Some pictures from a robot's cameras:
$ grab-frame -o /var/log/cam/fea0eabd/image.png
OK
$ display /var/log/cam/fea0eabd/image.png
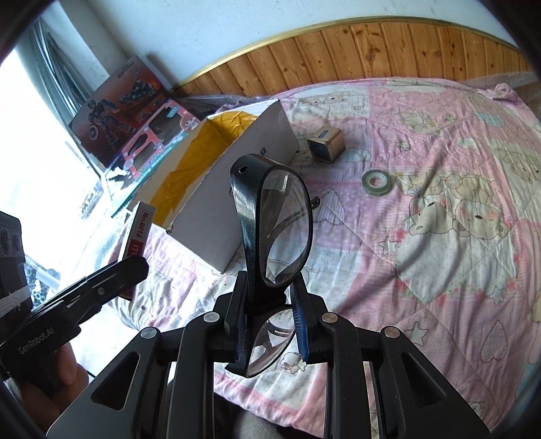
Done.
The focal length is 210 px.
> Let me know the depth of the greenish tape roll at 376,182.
11.2 inches
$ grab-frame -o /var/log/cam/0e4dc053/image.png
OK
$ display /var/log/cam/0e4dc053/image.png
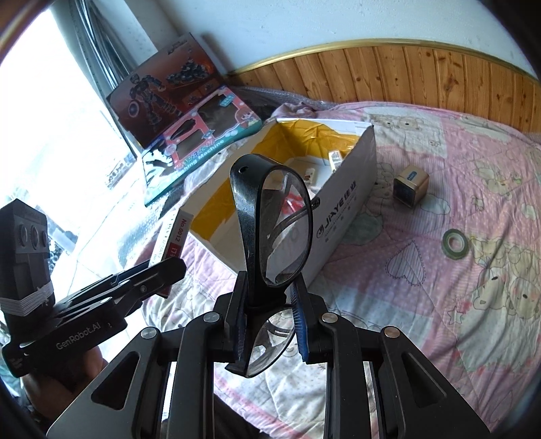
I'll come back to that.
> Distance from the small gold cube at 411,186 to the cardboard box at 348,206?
4.5 inches
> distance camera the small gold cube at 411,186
10.6 inches
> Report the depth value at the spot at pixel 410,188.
10.6 inches
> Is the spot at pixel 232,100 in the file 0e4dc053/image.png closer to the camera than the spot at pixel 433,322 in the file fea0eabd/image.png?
No
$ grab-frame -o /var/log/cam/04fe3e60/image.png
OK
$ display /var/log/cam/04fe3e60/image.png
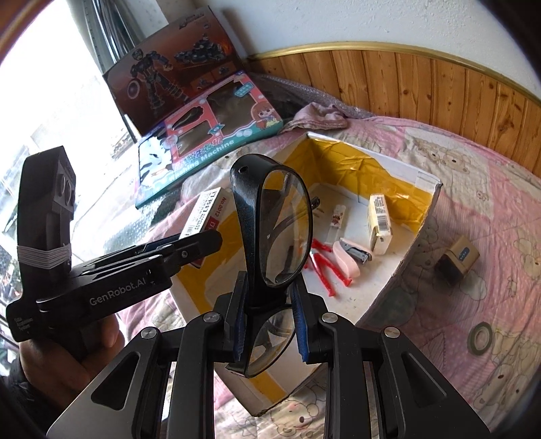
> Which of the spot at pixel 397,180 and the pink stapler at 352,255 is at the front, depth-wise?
The spot at pixel 397,180
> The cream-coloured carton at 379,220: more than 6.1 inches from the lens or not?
Yes
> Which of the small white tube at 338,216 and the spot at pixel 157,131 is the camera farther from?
The spot at pixel 157,131
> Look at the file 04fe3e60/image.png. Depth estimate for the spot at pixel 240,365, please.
3.5 inches
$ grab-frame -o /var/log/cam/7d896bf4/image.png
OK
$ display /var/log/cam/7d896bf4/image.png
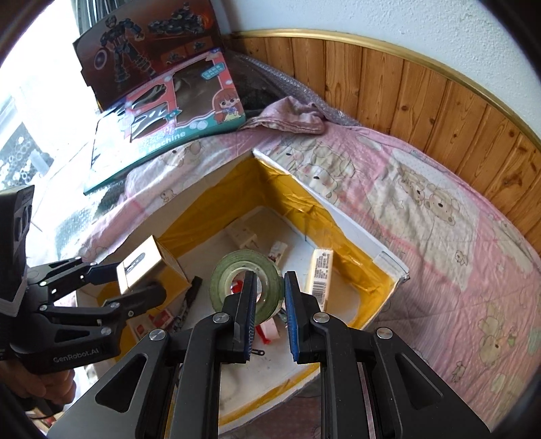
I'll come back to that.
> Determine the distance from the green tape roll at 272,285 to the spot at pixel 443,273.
11.9 inches
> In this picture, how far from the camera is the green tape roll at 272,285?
5.0 inches
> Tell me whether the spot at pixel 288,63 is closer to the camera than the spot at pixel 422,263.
No
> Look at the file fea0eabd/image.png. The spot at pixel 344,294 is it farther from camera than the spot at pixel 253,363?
Yes
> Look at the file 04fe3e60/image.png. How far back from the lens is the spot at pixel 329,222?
13.3 inches
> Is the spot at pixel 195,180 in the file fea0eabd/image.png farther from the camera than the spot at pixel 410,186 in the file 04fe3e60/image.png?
Yes
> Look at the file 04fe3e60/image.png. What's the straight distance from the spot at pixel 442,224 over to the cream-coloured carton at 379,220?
5.6 inches
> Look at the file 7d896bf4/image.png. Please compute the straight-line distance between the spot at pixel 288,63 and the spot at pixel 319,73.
3.8 inches
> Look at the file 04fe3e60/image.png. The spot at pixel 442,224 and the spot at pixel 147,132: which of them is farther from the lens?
The spot at pixel 147,132
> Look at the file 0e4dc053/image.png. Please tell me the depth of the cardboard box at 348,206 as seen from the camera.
11.5 inches
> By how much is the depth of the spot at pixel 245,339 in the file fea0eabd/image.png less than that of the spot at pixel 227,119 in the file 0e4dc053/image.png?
21.6 inches
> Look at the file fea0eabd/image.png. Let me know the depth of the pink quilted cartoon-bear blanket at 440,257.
7.3 inches
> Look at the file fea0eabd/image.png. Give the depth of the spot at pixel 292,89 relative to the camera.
24.8 inches
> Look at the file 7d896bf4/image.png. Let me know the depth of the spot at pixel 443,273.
9.3 inches
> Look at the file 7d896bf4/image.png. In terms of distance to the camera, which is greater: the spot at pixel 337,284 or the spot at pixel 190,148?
The spot at pixel 190,148
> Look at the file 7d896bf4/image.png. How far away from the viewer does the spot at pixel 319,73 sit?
15.7 inches
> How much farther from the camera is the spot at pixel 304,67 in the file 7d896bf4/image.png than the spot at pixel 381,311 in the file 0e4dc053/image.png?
7.3 inches
